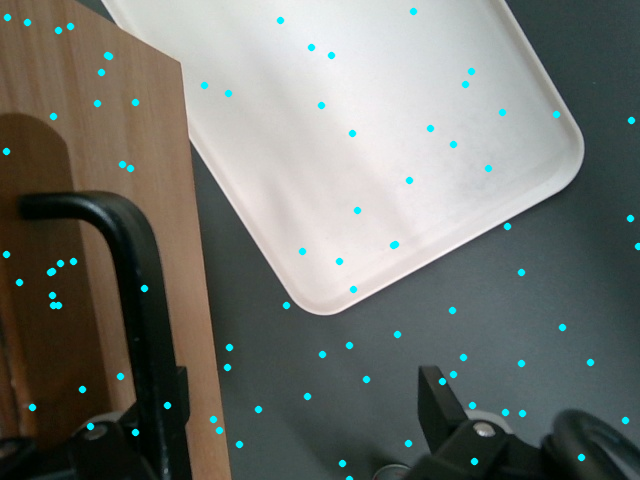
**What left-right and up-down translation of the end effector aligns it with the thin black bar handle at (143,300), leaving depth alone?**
0.036 m to the left, 0.045 m up

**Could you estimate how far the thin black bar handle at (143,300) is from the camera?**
0.098 m

